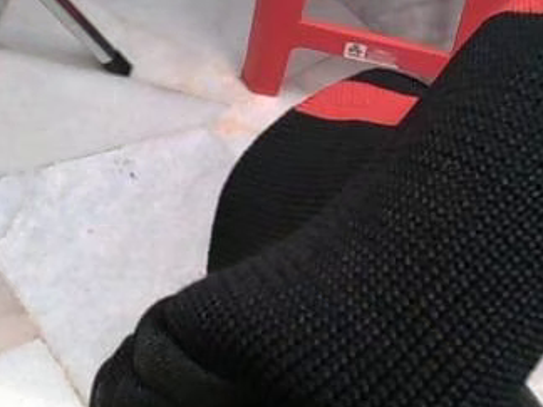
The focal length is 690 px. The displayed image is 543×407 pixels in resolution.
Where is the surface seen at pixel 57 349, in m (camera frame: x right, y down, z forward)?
(-0.229, 0.158, 0.740)

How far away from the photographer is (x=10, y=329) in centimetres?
74.8

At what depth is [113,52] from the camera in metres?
0.920

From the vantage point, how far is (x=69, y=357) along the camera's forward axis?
28.99 inches

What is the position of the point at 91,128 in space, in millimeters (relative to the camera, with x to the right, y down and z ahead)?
(-227, -94, 894)

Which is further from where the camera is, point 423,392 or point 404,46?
point 404,46

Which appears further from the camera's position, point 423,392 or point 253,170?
point 253,170

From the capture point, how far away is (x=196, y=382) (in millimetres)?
66

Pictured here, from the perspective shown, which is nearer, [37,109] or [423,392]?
[423,392]

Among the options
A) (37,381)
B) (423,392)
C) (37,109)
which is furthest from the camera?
(37,109)

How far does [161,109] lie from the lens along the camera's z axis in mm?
917

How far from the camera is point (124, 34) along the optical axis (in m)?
0.976

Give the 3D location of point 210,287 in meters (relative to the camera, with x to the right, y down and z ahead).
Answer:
(-0.006, 0.008, 0.067)

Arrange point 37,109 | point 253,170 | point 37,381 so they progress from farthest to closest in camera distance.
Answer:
point 37,109
point 37,381
point 253,170

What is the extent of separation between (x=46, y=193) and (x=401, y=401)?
0.834 m

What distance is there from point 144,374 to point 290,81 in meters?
0.898

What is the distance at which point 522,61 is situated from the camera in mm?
67

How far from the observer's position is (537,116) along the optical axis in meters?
0.061

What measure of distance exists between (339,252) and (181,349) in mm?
19

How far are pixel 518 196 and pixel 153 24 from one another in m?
0.980

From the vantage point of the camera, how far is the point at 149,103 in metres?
0.921

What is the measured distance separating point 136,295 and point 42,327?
10.5cm
